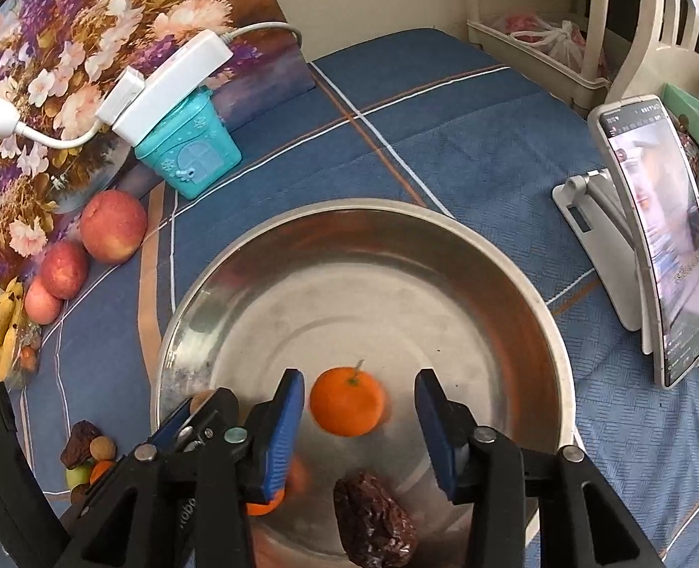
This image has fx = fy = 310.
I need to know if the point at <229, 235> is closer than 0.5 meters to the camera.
Yep
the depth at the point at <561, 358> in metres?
0.090 meters
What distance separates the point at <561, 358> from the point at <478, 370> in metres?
0.038 meters
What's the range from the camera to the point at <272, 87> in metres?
0.278 meters
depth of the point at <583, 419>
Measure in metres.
0.118 meters
